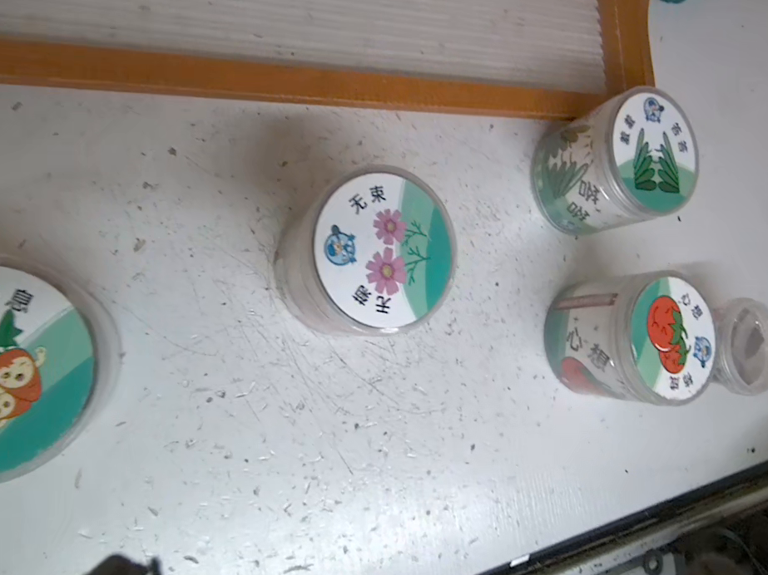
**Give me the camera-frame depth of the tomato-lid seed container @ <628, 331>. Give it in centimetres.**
34.5

